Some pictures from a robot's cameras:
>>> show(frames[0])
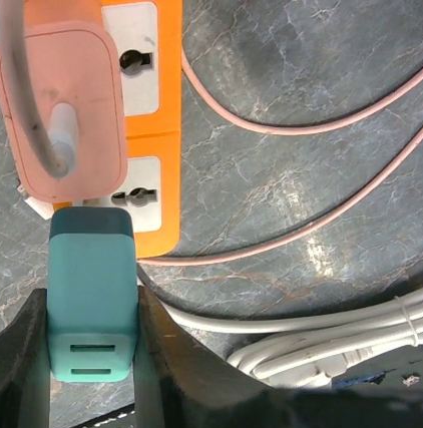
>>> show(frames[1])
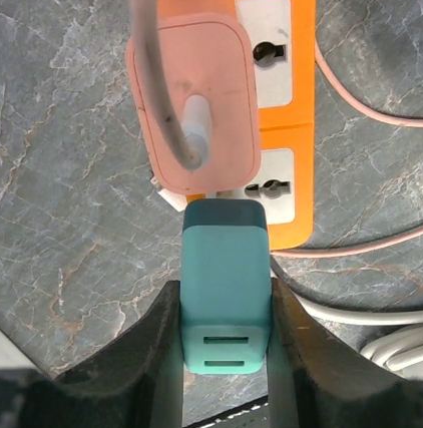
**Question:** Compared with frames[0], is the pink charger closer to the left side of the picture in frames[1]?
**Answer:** no

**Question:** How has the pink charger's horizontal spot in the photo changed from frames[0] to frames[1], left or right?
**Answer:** right

